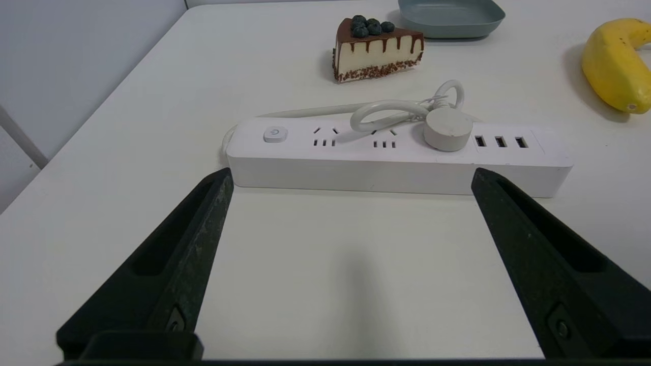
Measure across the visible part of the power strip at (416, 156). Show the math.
Physical span ≈ 23.2 cm
Endpoints: (226, 150), (571, 161)
Span in the image = √((571 − 226)² + (161 − 150)²) = 345 px
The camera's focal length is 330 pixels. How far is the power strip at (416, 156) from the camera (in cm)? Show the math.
Depth = focal length × physical span ÷ span in the image = 330 × 23.2 ÷ 345 = 22.2 cm
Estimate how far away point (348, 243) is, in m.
0.21
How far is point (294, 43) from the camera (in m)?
0.43
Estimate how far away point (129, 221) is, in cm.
23.1
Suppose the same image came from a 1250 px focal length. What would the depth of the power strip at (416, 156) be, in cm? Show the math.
Depth = focal length × physical span ÷ span in the image = 1250 × 23.2 ÷ 345 = 84.1 cm
